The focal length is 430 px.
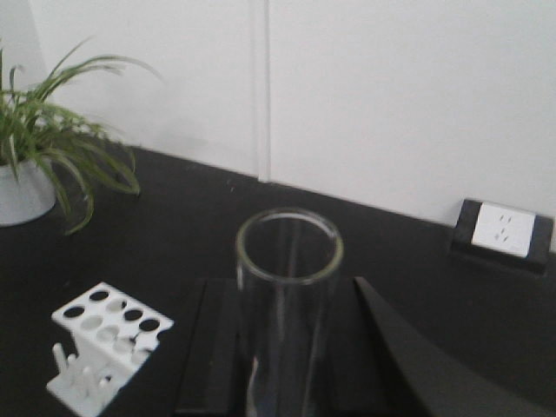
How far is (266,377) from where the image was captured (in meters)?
0.09

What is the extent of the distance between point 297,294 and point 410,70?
74.8 cm

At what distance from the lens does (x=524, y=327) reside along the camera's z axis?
0.60m

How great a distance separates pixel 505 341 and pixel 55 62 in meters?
1.26

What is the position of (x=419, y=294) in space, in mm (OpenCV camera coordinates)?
(220, 156, 664)

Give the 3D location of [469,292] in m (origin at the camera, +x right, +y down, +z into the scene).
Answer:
(0.299, 0.152, 0.670)

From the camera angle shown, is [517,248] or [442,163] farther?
[442,163]

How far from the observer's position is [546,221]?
73.0 cm

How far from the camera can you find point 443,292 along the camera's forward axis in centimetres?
67.0

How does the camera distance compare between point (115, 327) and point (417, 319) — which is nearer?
point (115, 327)

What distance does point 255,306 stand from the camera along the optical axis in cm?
8.8

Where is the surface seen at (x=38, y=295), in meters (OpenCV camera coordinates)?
(-0.362, 0.155, 0.659)

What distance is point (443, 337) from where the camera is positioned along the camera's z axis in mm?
589

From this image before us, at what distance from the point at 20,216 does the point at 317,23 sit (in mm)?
671

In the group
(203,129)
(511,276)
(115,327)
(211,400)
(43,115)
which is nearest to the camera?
(211,400)

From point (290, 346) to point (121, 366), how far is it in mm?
420

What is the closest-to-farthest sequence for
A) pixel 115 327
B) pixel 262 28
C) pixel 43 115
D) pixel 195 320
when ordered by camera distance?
pixel 195 320 → pixel 115 327 → pixel 43 115 → pixel 262 28

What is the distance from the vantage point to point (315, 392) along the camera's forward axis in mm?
90

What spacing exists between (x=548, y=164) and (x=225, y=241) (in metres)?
0.56

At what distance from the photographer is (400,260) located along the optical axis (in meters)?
0.74

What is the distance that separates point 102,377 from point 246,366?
480 millimetres

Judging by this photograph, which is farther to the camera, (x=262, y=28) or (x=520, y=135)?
(x=262, y=28)

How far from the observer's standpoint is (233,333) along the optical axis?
0.298 ft
